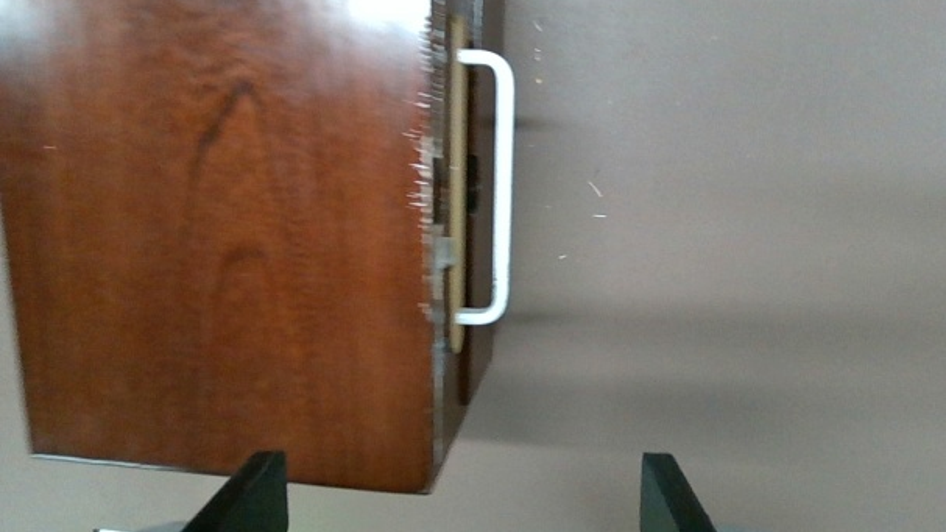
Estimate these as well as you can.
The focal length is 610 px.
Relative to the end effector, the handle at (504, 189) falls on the right.
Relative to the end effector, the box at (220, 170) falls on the left.
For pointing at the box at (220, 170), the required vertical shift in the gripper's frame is up.
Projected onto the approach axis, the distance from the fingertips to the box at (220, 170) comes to 0.17 m.
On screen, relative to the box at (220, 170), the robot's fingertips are lower.
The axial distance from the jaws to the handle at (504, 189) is 0.21 m.
